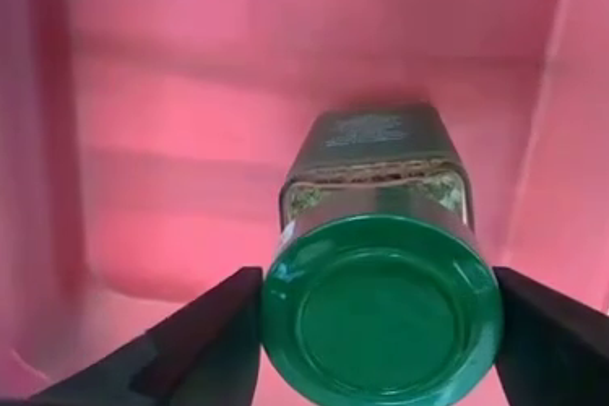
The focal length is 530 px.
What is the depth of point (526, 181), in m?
0.196
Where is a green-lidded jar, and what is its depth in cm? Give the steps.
Position in the image: (382, 314)
Endpoints: (262, 303), (501, 303)
Size in pixels = 501 - 262 = 239 px
Actual size ≈ 4.2 cm
Depth = focal length · actual size / size in pixels = 530 · 4.2 / 239 = 9.3 cm
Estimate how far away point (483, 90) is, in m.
0.185
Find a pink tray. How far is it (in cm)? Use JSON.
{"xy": [133, 34], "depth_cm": 18.5}
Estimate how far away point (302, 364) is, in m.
0.095
